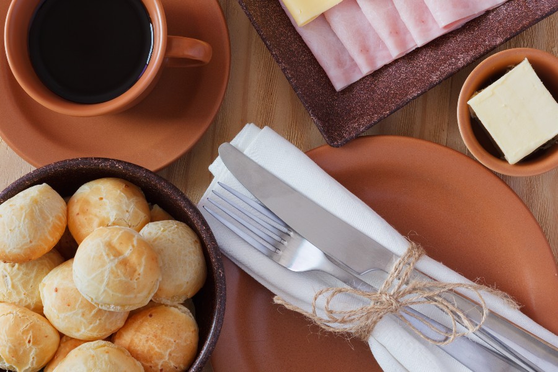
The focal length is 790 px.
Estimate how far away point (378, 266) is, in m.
0.466
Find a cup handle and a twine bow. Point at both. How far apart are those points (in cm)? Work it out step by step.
Cup handle: at (186, 52), depth ≈ 45.5 cm
Twine bow: at (398, 304), depth ≈ 45.0 cm
Difference across the image ≈ 18.9 cm
Depth difference = 45.5 - 45.0 = 0.5 cm
Total distance = √(difference across the image² + depth difference²) = √(18.9² + 0.5²) = 18.9 cm
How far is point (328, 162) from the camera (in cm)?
48.8
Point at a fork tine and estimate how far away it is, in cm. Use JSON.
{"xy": [245, 224], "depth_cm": 47.7}
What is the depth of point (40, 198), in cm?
40.5
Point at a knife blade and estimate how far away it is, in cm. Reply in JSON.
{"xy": [308, 216], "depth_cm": 47.5}
